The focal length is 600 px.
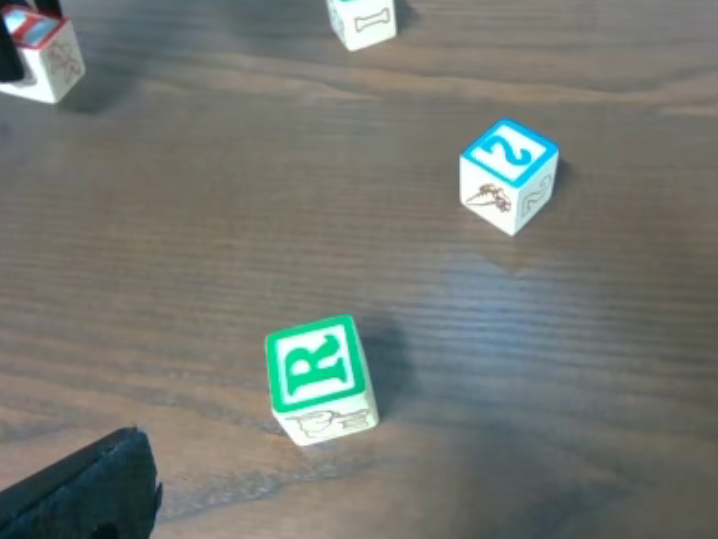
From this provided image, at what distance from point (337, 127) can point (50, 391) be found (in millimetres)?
168

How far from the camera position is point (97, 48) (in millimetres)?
366

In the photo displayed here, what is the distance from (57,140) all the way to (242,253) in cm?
13.3

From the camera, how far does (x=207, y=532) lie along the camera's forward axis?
201 millimetres

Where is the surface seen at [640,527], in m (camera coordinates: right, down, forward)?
(0.088, 0.081, 0.178)

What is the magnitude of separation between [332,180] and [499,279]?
9.3 centimetres

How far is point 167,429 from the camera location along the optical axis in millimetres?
223

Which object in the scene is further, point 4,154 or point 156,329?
point 4,154

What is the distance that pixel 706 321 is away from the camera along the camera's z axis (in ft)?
0.693

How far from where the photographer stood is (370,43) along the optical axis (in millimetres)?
333

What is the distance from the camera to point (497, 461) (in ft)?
0.646

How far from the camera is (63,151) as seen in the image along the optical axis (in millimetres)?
317

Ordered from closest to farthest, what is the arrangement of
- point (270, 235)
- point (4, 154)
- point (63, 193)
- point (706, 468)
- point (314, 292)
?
point (706, 468) < point (314, 292) < point (270, 235) < point (63, 193) < point (4, 154)

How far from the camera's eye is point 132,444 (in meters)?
0.095

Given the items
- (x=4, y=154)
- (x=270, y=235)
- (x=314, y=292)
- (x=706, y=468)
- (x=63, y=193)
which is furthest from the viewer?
(x=4, y=154)

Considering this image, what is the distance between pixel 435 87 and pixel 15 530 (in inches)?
10.94

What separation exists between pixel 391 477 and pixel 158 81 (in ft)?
0.829

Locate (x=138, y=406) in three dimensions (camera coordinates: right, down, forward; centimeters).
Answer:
(-8.0, 5.0, 23.0)

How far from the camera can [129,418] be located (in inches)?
8.97

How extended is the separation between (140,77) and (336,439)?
0.790ft

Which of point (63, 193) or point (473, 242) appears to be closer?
point (473, 242)

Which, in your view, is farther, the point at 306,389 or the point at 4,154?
the point at 4,154

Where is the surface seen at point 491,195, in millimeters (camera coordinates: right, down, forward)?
(54, -30, 235)
